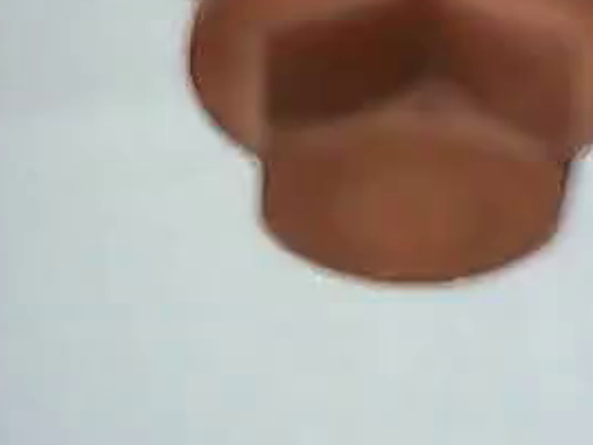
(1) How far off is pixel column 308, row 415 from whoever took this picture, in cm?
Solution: That's 23.2 centimetres.
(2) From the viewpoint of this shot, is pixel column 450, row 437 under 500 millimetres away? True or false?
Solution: True
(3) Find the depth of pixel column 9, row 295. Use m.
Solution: Maybe 0.210 metres.
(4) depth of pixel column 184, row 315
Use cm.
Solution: Somewhere near 21.8 centimetres.
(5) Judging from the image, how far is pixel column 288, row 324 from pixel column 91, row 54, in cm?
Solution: Approximately 7.3 centimetres.
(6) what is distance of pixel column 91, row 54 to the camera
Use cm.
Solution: I'd say 19.4 centimetres.
